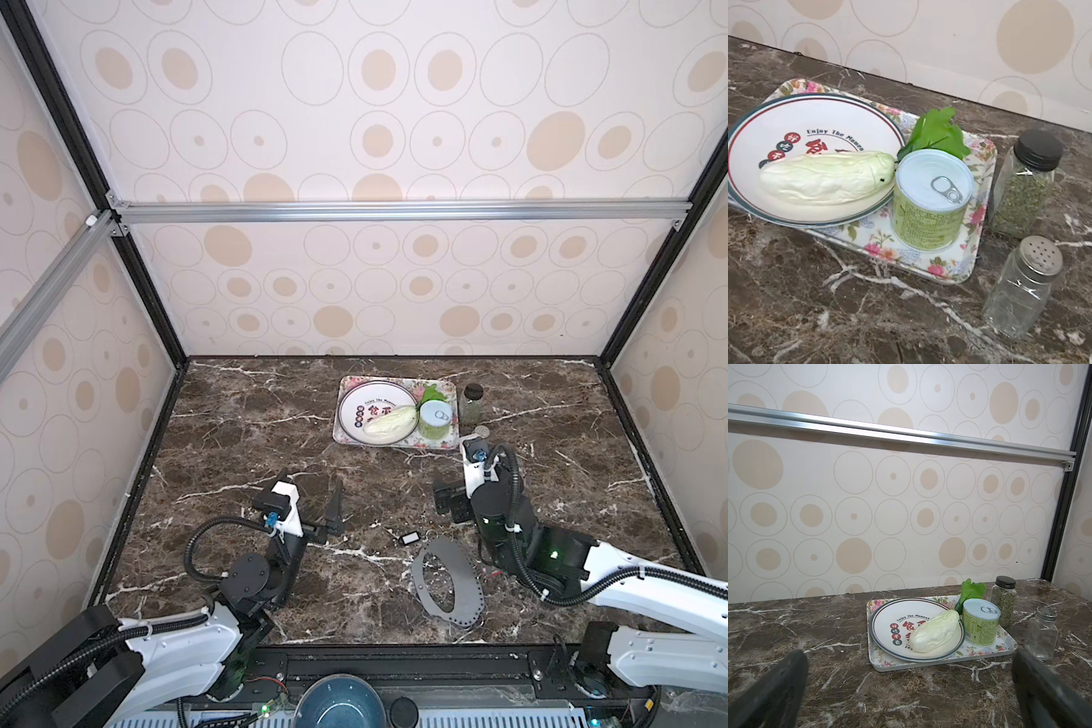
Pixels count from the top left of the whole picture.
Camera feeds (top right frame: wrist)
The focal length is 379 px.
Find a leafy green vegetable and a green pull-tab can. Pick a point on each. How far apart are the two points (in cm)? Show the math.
Leafy green vegetable: pixel (935, 132), depth ≈ 37.2 cm
Green pull-tab can: pixel (933, 201), depth ≈ 33.7 cm
Difference in the image plane ≈ 6.1 cm
Depth difference = 37.2 - 33.7 = 3.5 cm
Distance = sqrt(difference in the image plane^2 + depth difference^2) = sqrt(6.1^2 + 3.5^2) = 7.0 cm
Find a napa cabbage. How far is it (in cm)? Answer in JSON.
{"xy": [825, 184], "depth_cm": 35.7}
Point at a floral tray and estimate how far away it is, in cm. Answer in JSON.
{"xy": [958, 271], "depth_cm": 35.8}
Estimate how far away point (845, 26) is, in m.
0.589
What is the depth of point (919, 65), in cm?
60.1
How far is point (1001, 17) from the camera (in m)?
0.531
